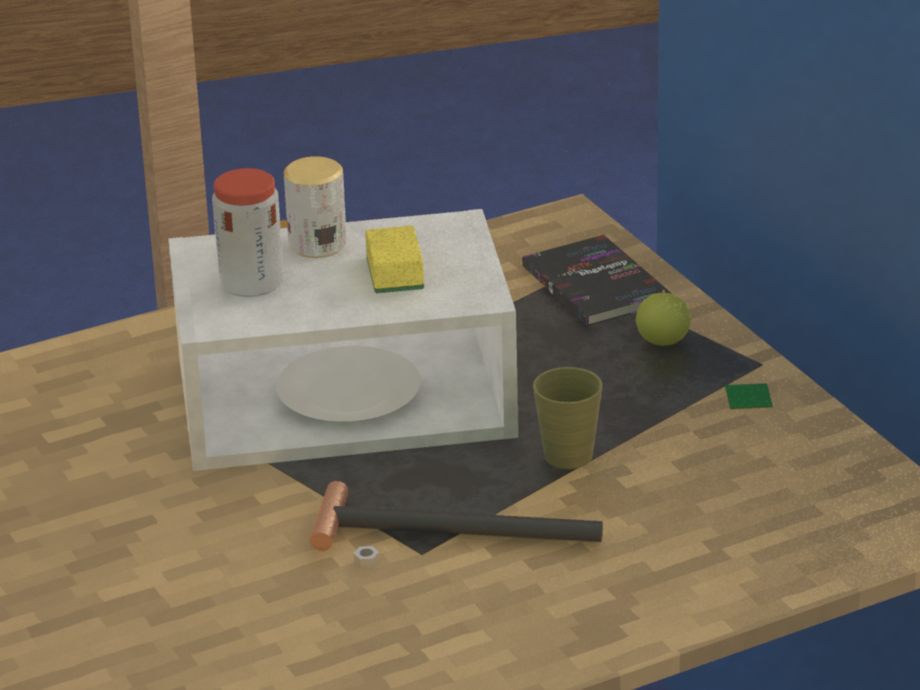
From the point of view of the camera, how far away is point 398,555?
3.350m

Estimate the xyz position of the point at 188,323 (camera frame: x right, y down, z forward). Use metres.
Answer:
(-0.331, -0.027, 3.465)

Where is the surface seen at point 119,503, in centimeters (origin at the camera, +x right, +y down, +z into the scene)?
(-41.5, 19.3, 346.2)

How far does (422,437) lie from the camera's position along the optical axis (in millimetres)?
3542

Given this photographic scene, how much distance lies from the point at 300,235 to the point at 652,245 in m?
2.393

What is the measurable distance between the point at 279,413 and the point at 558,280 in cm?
48.9

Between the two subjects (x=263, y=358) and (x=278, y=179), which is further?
(x=278, y=179)

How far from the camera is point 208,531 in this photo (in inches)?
134.01

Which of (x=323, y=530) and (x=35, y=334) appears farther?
(x=35, y=334)

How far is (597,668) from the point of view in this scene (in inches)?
124.09

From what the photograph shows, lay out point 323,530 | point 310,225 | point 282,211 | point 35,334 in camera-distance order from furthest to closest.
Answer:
1. point 282,211
2. point 35,334
3. point 310,225
4. point 323,530

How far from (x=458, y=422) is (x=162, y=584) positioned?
463mm

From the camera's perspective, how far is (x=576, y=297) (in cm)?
383.2

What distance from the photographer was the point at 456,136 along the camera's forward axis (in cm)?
636.3

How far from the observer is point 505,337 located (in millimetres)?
3486

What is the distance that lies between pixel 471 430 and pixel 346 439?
0.155 m

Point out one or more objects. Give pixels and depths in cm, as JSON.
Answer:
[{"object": "book", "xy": [593, 278], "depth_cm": 387.4}, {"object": "cup", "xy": [567, 415], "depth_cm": 344.5}]

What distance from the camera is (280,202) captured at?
6.114 m
